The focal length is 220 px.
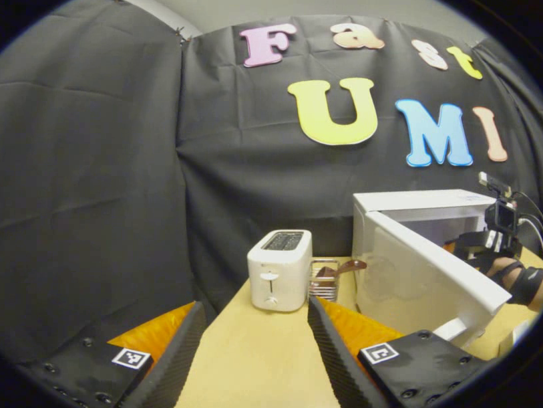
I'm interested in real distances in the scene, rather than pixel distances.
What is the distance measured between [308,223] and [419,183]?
487mm

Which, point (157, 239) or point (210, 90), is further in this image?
point (210, 90)

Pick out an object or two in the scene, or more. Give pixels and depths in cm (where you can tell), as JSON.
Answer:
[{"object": "oven door", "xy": [423, 283]}, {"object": "small wire rack", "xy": [327, 281]}, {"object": "toaster", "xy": [279, 278], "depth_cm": 44.9}, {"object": "counter", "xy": [257, 376]}]

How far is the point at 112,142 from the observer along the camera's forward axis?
52.1cm

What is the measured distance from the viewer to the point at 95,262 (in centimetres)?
43.2

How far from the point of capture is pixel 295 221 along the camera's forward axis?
0.788 metres

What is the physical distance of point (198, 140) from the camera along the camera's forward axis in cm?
81.0

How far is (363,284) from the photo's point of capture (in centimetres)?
45.1

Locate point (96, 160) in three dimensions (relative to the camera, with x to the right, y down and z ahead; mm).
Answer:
(-519, -154, 468)

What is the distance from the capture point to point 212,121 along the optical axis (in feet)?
2.650

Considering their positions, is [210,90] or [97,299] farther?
[210,90]

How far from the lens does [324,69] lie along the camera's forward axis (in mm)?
724

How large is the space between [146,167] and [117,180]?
5.45 inches

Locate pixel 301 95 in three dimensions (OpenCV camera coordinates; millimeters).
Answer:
(129, -488, 743)

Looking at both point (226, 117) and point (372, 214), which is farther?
point (226, 117)

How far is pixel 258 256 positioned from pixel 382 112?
75.7cm

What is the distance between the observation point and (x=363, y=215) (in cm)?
47.9

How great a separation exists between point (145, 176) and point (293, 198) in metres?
0.546
